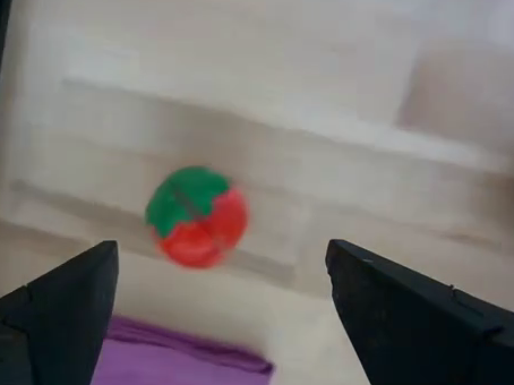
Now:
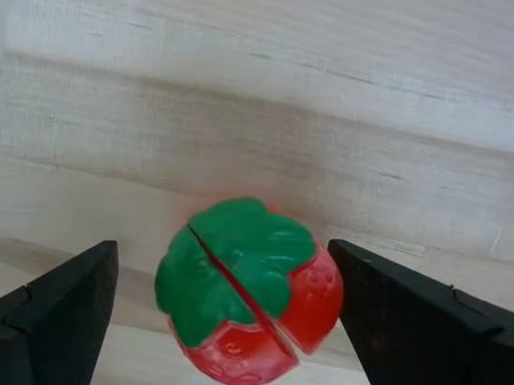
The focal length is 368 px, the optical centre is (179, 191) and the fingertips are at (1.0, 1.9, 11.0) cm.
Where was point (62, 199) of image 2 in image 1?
[91, 166]
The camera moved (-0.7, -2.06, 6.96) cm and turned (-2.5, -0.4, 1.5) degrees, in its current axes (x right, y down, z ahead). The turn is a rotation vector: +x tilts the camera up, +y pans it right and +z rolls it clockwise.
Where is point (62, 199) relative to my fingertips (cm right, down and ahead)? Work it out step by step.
Match in image 1: (91, 166)
Lens distortion: small
With the camera's turn undone = (91, 166) rotated by (2.5, 0.4, -1.5) degrees = (93, 152)
Disparity in y = 152 - 199 = -47 px
Pixels from centre = 152 - 191 = -39 px
Depth = (focal length * move down - pixels from centre * move ahead) / disparity = (368 * (-2.06) - (-39) * 6.96) / (-47) = (-758.08 - (-271.44)) / (-47) = -486.64 / (-47) = 10.4 cm
Right of the camera = (x - centre x) * depth / focal length = (62 - 179) * 10.4 / 368 = -3.3 cm
Down from the camera = (y - centre y) * depth / focal length = (199 - 191) * 10.4 / 368 = 0.2 cm
Offset = (right, down, depth) - fingertips = (-3.3, 0.2, 10.4) - (1.0, 1.9, 11.0) = (-4.3, -1.7, -0.6) cm
Is that point where the fingertips would close? maybe
